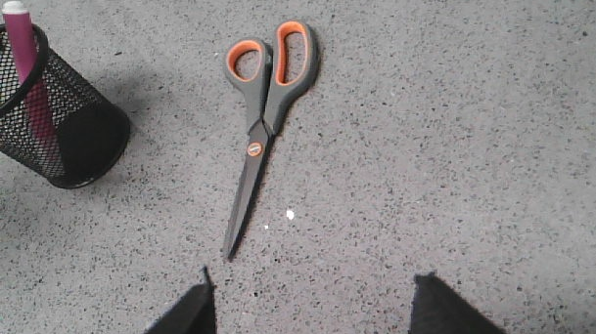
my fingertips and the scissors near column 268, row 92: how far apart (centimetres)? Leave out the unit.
26.3
